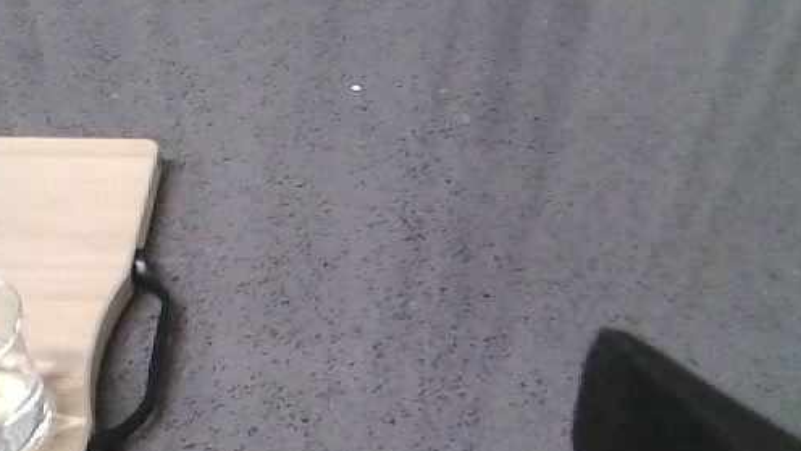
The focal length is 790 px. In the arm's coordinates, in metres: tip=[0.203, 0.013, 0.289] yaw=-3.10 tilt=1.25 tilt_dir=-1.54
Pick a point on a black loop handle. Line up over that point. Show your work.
Black loop handle: pixel (104, 445)
Where the gripper would land: below the image
Error right in the image ≈ -0.069 m
Error up in the image ≈ 0.097 m
Image right, in the arm's axes = (cos(yaw), sin(yaw)) = (cos(-3.10), sin(-3.10)) = (-0.999, -0.042)
Image up, in the arm's axes = (-sin(yaw), cos(yaw)) = (0.042, -0.999)
Move = error right × image right + error up × image up = -0.069 × (-0.999, -0.042) + 0.097 × (0.042, -0.999) = (0.073, -0.094) m
Target = tip + move = (0.203, 0.013) + (0.073, -0.094) = (0.276, -0.081) m
Length of the move = √(0.073² + (-0.094)²) = 0.119 m
Lined up before the move (within 0.02 m)? 0.119 ≥ 0.02, so no
